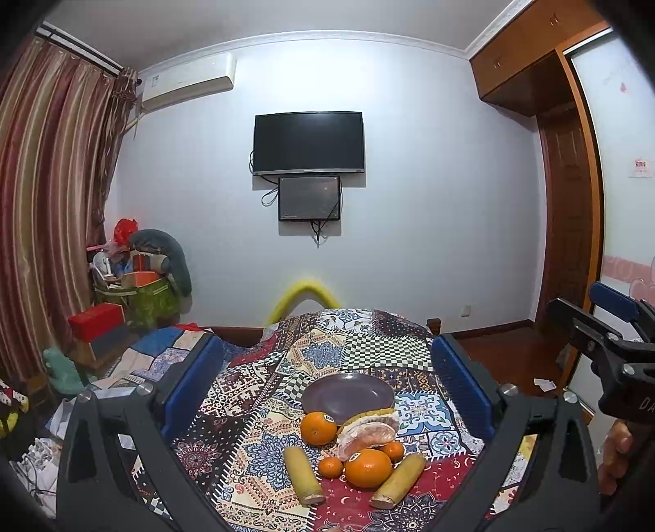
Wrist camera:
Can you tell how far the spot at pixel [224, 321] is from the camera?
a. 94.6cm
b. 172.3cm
b. 172.3cm
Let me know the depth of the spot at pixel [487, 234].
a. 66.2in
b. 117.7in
a. 66.2in
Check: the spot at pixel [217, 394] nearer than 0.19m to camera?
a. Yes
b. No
b. No
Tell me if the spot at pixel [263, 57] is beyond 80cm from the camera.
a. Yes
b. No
a. Yes
